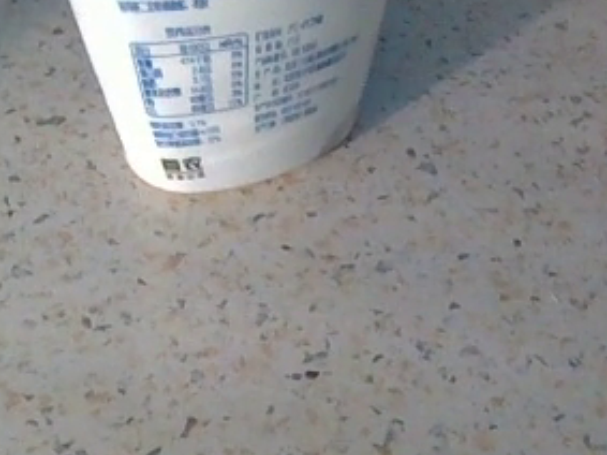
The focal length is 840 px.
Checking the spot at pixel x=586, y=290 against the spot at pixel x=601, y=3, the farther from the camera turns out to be the spot at pixel x=601, y=3.
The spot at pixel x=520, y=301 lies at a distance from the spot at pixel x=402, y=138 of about 0.06 meters.
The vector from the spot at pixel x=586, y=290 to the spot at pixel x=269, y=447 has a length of 0.08 meters.
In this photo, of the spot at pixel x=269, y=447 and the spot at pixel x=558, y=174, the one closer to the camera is the spot at pixel x=269, y=447.
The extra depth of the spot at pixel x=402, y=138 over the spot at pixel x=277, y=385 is 0.05 meters.
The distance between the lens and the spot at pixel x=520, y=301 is 0.20 meters.
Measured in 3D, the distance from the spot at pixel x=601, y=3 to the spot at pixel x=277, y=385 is 0.18 meters.
